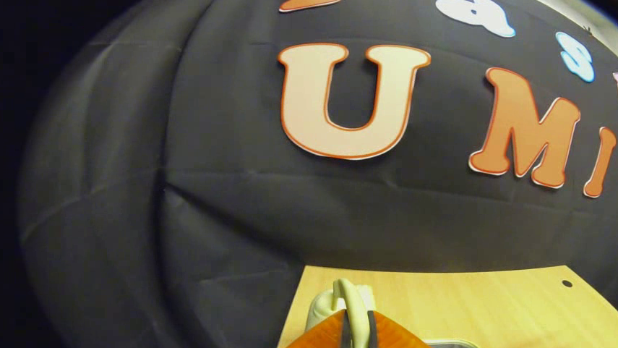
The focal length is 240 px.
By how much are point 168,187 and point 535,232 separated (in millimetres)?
1147

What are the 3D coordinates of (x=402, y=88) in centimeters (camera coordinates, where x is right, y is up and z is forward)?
(18.8, 22.1, 44.8)

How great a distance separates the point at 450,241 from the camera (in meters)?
0.534

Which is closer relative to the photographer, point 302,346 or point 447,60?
point 302,346

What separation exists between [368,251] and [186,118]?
2.202 ft

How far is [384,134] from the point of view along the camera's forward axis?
49.1 centimetres

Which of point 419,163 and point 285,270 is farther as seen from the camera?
point 285,270

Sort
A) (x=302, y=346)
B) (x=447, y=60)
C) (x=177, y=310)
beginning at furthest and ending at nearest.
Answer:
(x=177, y=310) → (x=447, y=60) → (x=302, y=346)

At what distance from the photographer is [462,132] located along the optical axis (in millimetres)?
444

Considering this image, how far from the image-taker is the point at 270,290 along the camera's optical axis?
65.9 centimetres

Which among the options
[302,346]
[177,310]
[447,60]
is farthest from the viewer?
[177,310]

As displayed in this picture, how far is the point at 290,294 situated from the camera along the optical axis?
2.207 feet

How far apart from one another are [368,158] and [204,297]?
696 mm

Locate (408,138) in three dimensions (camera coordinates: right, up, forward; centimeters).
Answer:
(21.7, 9.7, 48.1)

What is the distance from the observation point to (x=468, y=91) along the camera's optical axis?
409 millimetres

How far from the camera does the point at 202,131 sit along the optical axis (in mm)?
572

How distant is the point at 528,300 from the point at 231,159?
3.343 feet

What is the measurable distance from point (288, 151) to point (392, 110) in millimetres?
262

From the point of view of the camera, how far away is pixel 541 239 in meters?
0.453

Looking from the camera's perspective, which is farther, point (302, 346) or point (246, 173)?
point (246, 173)

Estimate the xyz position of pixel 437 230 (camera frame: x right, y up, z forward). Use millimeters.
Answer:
(343, -166, 533)

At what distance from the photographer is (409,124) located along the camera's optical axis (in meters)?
0.470

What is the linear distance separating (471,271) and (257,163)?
0.759 metres
